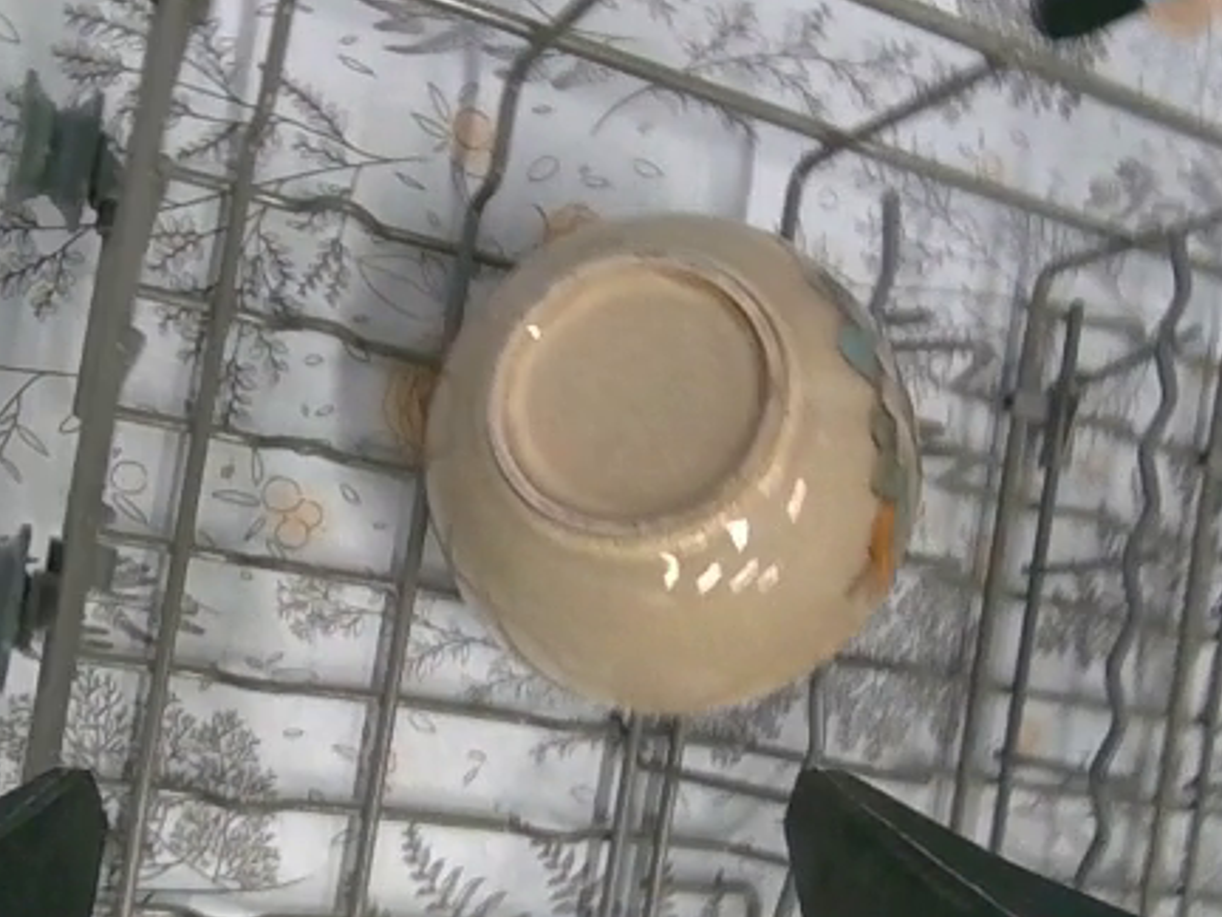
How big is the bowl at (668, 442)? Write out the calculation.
True span ≈ 10.5 cm
Edges: (571, 233), (770, 690)
Span in the image = √((770 - 571)² + (690 - 233)²) = 498 px
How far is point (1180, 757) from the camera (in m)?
0.41
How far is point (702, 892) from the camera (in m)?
0.35
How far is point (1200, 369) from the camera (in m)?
0.40
